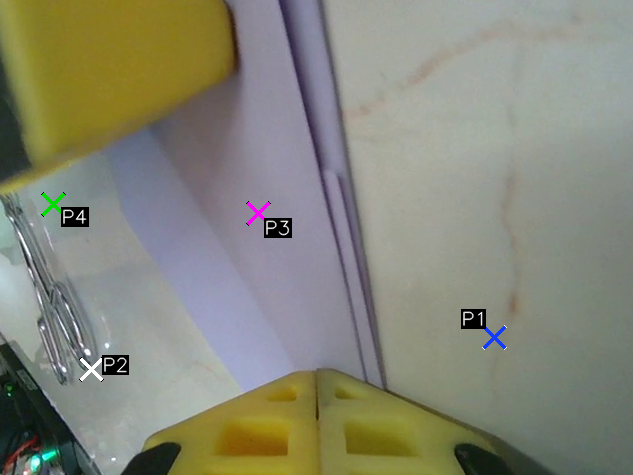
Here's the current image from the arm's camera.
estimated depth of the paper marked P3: 3.8 inches.
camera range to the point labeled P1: 2.5 inches.
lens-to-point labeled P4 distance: 8.2 inches.
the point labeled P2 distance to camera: 8.9 inches.
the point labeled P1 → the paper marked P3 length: 2.1 inches.
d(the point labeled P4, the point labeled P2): 3.4 inches.
